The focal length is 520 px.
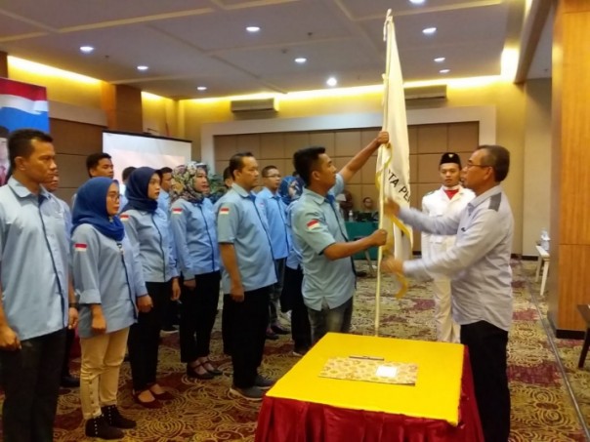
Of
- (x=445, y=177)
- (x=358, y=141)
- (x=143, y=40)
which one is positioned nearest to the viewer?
(x=445, y=177)

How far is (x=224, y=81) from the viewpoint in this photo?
8.89m

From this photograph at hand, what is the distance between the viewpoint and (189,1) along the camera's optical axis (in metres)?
4.95

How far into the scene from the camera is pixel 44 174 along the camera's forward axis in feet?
6.96

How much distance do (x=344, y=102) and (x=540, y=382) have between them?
7.45 meters

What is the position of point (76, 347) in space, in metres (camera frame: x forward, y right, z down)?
(4.02, -1.70, 0.99)

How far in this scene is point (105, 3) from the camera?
194 inches

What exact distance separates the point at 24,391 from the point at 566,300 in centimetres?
414

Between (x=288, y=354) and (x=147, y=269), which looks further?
(x=288, y=354)

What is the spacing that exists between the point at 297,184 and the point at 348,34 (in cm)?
206

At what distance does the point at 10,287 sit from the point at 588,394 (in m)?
3.33

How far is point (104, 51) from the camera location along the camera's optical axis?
21.9 ft

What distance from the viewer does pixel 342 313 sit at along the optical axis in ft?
8.82

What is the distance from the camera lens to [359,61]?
7.55m

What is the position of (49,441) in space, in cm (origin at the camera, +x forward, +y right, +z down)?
(221, -105, 95)

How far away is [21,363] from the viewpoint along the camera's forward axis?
2020mm

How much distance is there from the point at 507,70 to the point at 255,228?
7.21m

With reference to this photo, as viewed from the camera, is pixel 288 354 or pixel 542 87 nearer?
pixel 288 354

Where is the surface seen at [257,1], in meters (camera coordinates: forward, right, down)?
(4.98, -0.36, -2.12)

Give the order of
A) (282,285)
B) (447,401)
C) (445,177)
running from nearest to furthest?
(447,401)
(445,177)
(282,285)

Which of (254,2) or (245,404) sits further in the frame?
(254,2)

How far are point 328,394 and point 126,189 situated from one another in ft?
6.74

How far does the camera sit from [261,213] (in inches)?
132
